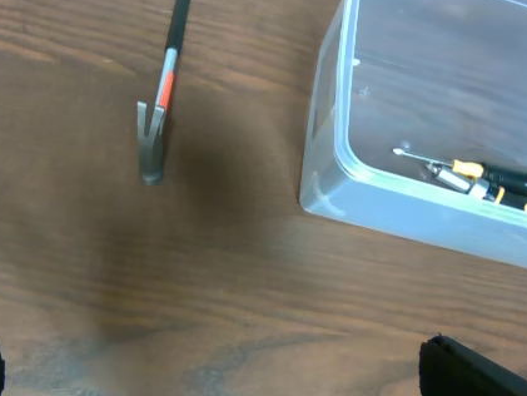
**Question:** In image terms, is the screwdriver at (492,187) left of the end effector? Write 1 for yes and 0 for no.
**Answer:** 0

**Question:** Along the gripper's pointing direction, would the screwdriver at (492,187) lie beyond a 100 mm advance? Write 1 for yes and 0 for no.
**Answer:** 1

